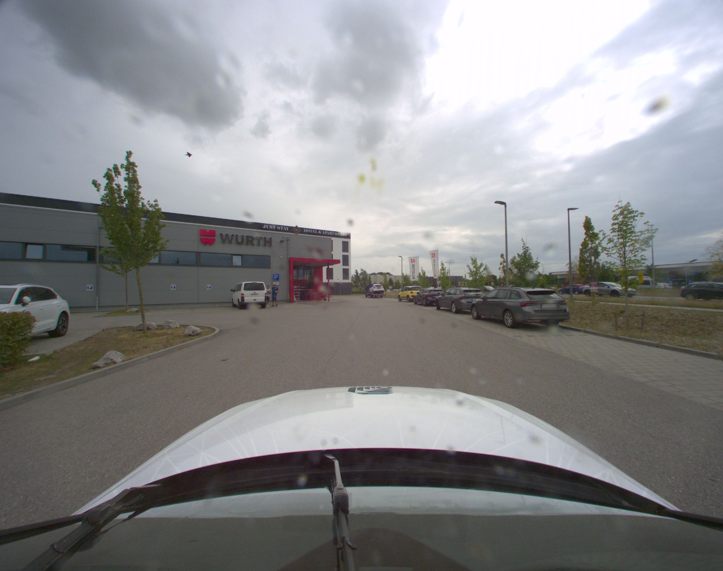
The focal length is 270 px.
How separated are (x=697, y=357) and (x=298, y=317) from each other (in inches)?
528

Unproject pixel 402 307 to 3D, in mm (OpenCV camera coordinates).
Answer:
(2723, 1726, 20412)

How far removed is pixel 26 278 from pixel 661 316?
36.5 metres

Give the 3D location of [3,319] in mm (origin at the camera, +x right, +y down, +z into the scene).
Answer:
(-6681, 656, 4983)

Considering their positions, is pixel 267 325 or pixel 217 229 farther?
pixel 217 229

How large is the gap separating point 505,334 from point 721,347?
175 inches

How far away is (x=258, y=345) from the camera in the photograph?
7.18 metres

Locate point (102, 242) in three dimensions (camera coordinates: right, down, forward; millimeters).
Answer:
(-18832, -2880, 19296)

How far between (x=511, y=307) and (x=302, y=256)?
21426 millimetres

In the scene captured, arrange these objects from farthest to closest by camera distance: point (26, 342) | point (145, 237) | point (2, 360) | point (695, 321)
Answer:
point (695, 321), point (145, 237), point (26, 342), point (2, 360)

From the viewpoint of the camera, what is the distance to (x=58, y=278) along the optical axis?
59.4 feet

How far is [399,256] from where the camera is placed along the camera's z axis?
1522 inches

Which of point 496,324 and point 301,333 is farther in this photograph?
point 496,324

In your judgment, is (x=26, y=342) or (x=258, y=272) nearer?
(x=26, y=342)

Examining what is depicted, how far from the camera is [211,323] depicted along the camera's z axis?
39.2 ft

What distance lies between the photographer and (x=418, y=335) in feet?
27.4

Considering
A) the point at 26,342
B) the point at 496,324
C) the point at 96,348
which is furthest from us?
the point at 496,324

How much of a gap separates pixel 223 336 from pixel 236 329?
1.56m

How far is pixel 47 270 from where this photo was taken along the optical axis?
1783 cm

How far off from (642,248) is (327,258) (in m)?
23.4

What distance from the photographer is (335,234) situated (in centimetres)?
6219

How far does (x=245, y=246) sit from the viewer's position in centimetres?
2443

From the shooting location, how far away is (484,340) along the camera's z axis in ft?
24.7
